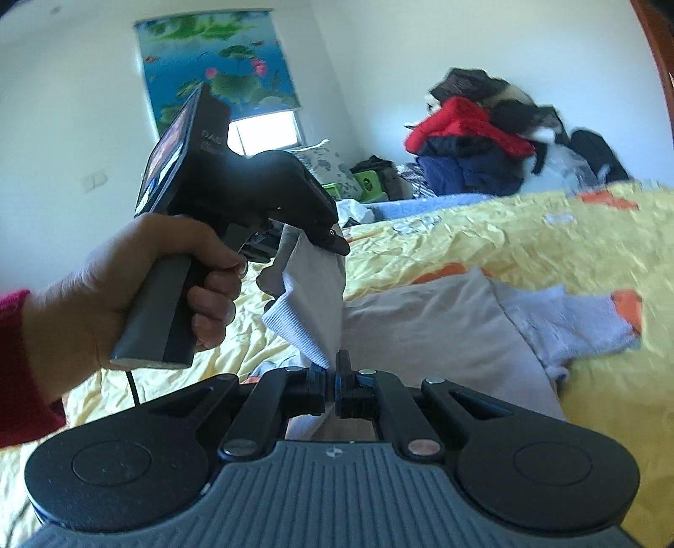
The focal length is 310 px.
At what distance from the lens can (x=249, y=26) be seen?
197.3 cm

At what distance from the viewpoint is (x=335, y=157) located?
225.3 centimetres

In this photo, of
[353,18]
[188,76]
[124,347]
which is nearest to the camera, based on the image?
[124,347]

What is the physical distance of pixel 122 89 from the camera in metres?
1.54

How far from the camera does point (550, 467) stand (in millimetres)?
42

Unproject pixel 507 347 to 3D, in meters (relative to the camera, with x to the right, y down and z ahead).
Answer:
(0.135, 0.050, 0.211)

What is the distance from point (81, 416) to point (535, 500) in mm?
478

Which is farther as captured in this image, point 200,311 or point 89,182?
point 89,182

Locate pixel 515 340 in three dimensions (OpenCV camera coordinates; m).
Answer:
(0.142, 0.046, 0.211)

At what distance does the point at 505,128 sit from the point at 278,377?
5.548ft

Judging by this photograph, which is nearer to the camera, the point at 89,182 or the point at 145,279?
the point at 145,279

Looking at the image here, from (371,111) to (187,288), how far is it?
109.38 inches

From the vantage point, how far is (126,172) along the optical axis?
1702mm

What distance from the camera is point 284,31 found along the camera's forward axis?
2166mm

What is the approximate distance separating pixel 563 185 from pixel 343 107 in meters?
2.17

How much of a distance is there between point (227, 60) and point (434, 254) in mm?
2484

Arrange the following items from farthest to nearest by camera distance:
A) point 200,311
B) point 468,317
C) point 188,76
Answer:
point 188,76 → point 468,317 → point 200,311

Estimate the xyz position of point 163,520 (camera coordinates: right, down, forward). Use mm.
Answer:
(-26, 37, 33)

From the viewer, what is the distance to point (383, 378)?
93mm

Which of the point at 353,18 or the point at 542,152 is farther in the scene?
the point at 353,18

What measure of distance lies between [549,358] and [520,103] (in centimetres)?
175.8

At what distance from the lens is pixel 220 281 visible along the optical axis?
0.17 metres

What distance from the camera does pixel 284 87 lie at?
2283 millimetres
